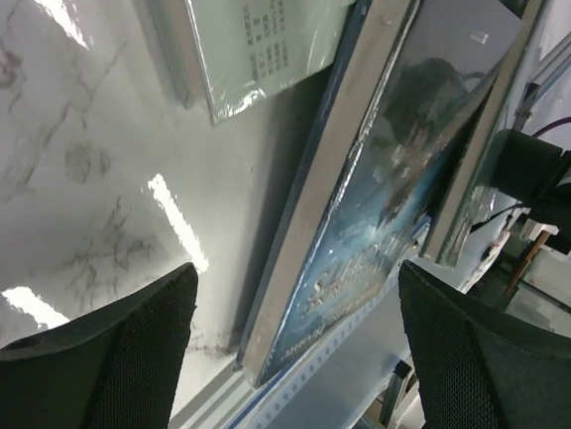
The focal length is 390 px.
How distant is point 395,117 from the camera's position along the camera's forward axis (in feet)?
0.510

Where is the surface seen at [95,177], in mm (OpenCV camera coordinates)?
(-57, -11, 118)

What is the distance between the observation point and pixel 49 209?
0.370ft

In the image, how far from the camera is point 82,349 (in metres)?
0.072

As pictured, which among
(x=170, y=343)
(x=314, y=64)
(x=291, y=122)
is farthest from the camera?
(x=291, y=122)

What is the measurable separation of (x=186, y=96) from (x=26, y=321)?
0.088 metres

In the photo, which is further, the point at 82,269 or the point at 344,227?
the point at 344,227

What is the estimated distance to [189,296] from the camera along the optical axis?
0.137 m

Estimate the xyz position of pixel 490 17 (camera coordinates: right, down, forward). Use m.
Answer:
(0.094, -0.091, 0.175)

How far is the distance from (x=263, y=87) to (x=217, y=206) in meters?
0.057

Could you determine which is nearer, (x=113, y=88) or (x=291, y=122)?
(x=113, y=88)

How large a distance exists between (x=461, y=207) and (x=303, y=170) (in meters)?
0.150

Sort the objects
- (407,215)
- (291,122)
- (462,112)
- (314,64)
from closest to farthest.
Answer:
(314,64) < (291,122) < (462,112) < (407,215)

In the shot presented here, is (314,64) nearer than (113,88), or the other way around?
(113,88)

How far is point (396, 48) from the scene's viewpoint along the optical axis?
0.130 meters

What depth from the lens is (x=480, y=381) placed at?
0.078 meters

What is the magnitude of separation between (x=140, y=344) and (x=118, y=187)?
53 mm

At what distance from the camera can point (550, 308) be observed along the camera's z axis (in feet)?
12.523

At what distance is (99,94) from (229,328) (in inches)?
5.89

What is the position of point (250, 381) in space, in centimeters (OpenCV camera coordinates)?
(-2.0, 9.4, 21.7)

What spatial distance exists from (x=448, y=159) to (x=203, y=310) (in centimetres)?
17.9

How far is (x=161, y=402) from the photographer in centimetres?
10.9

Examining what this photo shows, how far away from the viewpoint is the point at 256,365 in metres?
0.211
